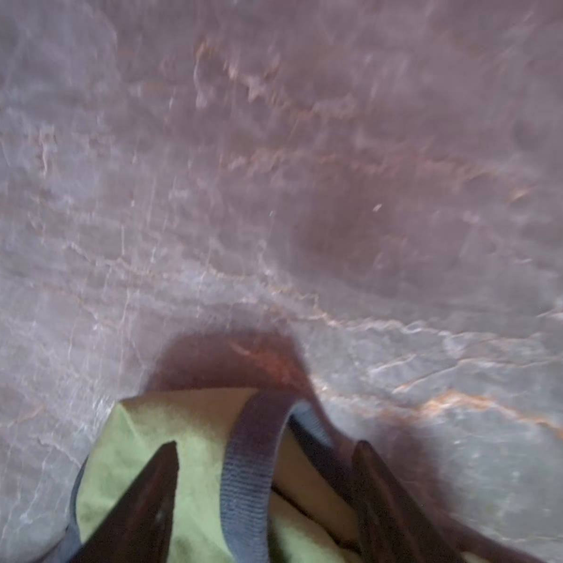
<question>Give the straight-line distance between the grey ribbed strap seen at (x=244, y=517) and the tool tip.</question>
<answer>3.2 cm</answer>
